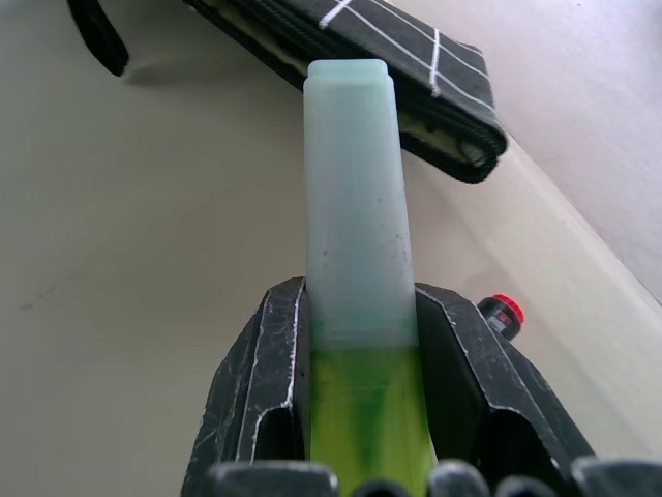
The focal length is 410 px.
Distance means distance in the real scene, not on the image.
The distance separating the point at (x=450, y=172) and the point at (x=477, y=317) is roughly 10.6 cm.
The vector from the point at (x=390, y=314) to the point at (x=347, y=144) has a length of 4.0 cm.
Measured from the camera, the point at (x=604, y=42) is 27.6 cm away.
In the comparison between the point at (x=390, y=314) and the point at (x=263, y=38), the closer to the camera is the point at (x=390, y=314).
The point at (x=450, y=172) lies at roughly 16.7 cm from the camera.
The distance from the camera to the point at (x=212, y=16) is 16.0 cm.
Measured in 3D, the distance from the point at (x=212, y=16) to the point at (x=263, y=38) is 2.3 cm.
